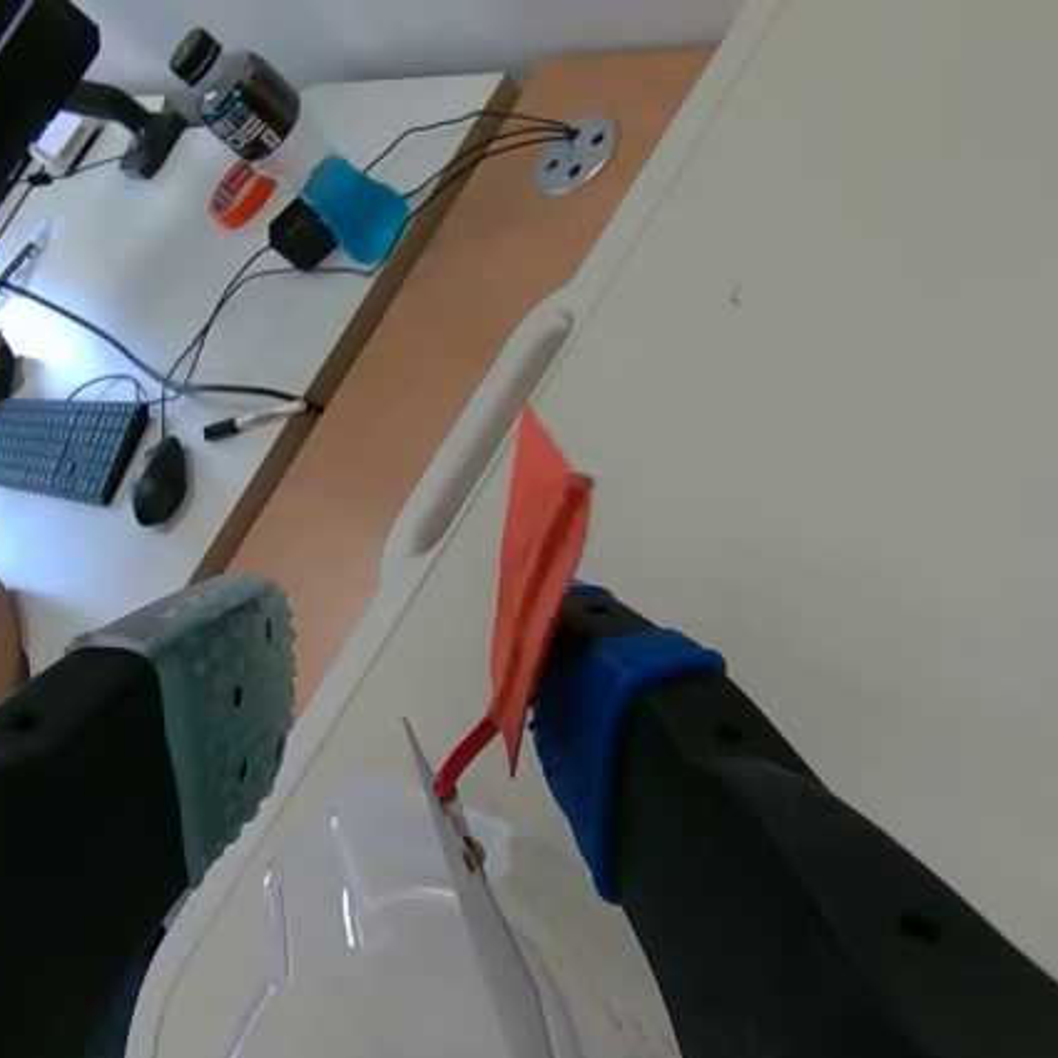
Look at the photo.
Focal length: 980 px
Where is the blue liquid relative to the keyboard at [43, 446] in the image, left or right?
right
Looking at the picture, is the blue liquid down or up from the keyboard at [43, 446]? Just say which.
up
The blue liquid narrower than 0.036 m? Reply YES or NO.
NO
